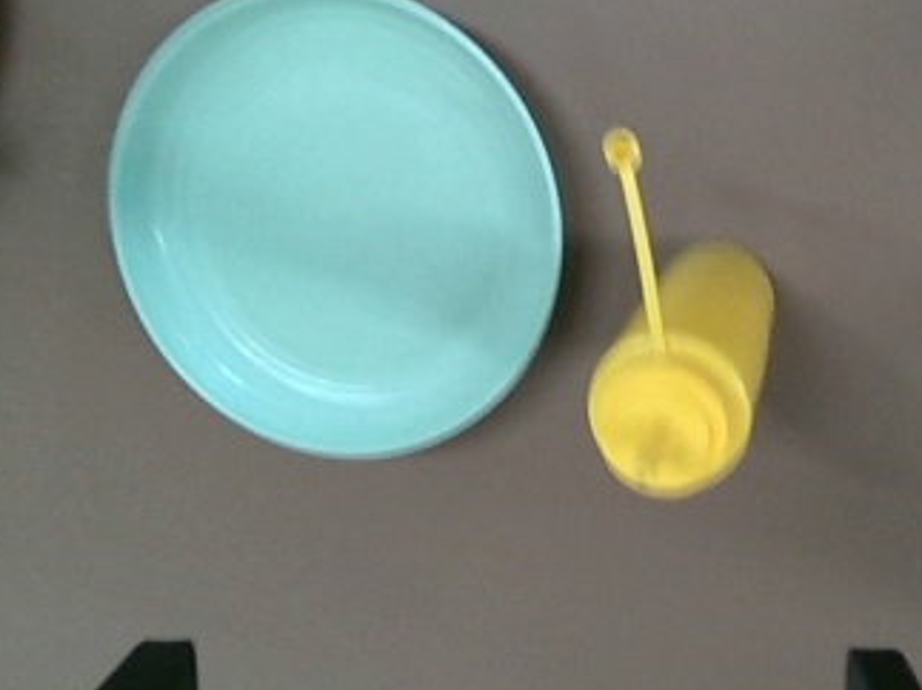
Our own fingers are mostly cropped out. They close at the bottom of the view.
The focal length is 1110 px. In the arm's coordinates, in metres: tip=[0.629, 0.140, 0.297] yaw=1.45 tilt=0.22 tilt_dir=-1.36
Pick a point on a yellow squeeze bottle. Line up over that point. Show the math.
Yellow squeeze bottle: at (675, 386)
Spot straight below the gripper: (670, 383)
Gap right in the image ≈ 0.001 m
Gap up in the image ≈ -0.001 m
Image right, in the arm's axes = (cos(yaw), sin(yaw)) = (cos(1.45), sin(1.45)) = (0.121, 0.993)
Image up, in the arm's axes = (-sin(yaw), cos(yaw)) = (-0.993, 0.121)
Move = gap right × image right + gap up × image up = 0.001 × (0.121, 0.993) + (-0.001) × (-0.993, 0.121) = (0.001, 0.001) m
Goal = tip + move = (0.629, 0.140) + (0.001, 0.001) = (0.630, 0.141) m
Length of the move = √(0.001² + 0.001²) = 0.001 m
Lined up before moving (within 0.02 m)? 0.001 < 0.02, so yes
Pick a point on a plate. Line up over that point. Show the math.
Plate: at (341, 229)
Spot straight below the gripper: (670, 383)
Gap right in the image ≈ -0.159 m
Gap up in the image ≈ 0.019 m
Image right, in the arm's axes = (cos(yaw), sin(yaw)) = (cos(1.45), sin(1.45)) = (0.121, 0.993)
Image up, in the arm's axes = (-sin(yaw), cos(yaw)) = (-0.993, 0.121)
Move = gap right × image right + gap up × image up = -0.159 × (0.121, 0.993) + 0.019 × (-0.993, 0.121) = (-0.038, -0.156) m
Goal = tip + move = (0.629, 0.140) + (-0.038, -0.156) = (0.591, -0.016) m
Length of the move = √((-0.038)² + (-0.156)²) = 0.161 m
Lined up before moving (within 0.02 m)? 0.161 ≥ 0.02, so no
